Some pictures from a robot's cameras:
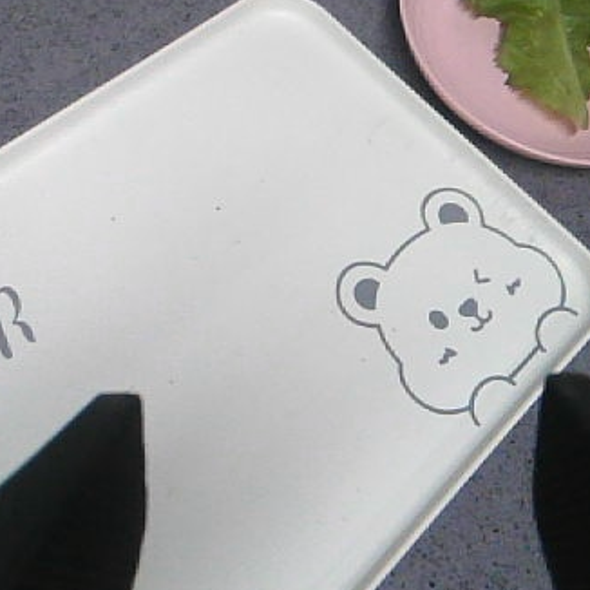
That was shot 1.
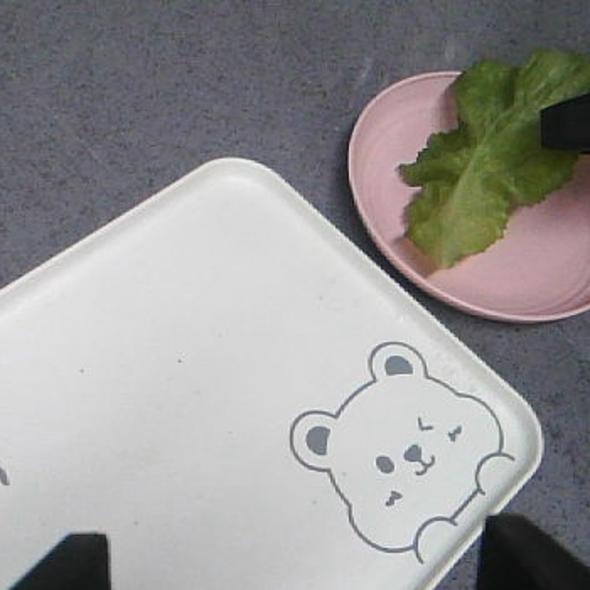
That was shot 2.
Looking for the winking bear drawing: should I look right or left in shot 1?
right

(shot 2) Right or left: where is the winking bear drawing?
right

